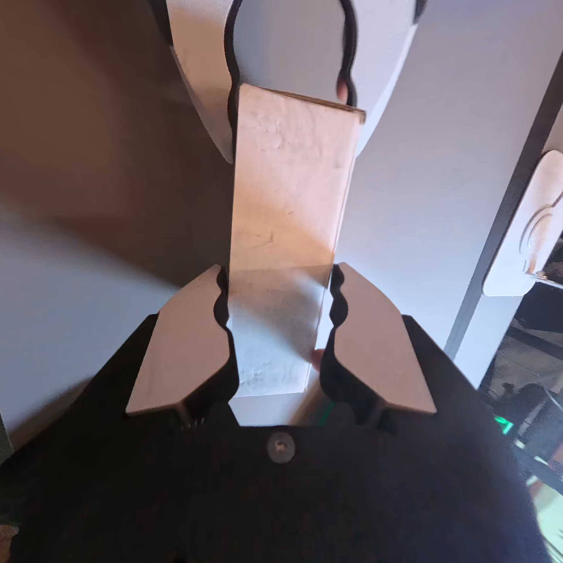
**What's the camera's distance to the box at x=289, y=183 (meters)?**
0.105

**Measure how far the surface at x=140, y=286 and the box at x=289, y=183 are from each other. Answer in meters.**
0.160

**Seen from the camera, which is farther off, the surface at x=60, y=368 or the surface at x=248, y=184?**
surface at x=60, y=368

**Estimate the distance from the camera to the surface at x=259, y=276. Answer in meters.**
0.118

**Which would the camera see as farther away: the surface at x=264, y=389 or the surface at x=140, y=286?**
surface at x=140, y=286

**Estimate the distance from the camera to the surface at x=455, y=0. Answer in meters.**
0.214

